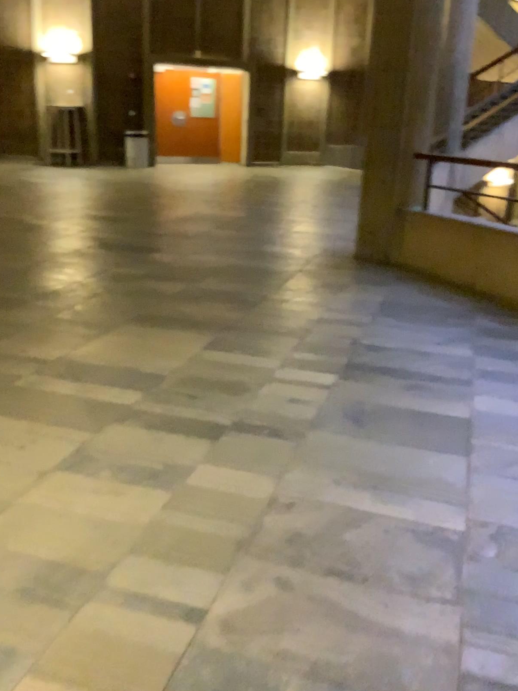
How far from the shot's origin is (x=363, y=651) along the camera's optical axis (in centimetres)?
163

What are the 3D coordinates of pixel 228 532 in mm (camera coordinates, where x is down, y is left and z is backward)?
(552, 90, -2058)

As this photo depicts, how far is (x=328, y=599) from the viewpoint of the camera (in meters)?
1.80

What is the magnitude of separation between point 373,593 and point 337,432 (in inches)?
37.2

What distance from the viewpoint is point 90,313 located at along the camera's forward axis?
409 cm

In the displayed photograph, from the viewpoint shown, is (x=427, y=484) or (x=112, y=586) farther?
(x=427, y=484)

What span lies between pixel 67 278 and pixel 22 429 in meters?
2.36

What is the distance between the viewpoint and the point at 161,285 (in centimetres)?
476

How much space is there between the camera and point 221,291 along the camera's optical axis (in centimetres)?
468

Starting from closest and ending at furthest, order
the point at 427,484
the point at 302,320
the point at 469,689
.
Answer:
the point at 469,689 < the point at 427,484 < the point at 302,320

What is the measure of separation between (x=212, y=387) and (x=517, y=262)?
7.94ft

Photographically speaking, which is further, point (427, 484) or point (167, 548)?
point (427, 484)

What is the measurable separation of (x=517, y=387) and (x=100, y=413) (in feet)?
6.22

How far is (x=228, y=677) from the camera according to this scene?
1.53 meters

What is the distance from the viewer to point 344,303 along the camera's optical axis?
4529mm

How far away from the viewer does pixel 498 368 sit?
11.4 ft

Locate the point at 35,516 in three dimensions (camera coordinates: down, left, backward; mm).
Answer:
(519, 679, -2106)

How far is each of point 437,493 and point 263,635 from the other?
35.3 inches

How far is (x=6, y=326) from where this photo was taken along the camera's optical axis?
3.84m

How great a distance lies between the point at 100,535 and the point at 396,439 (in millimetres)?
1210

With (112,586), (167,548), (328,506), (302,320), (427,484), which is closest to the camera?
(112,586)

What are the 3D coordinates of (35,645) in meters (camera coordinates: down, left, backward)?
(0.69, 0.52, -1.61)
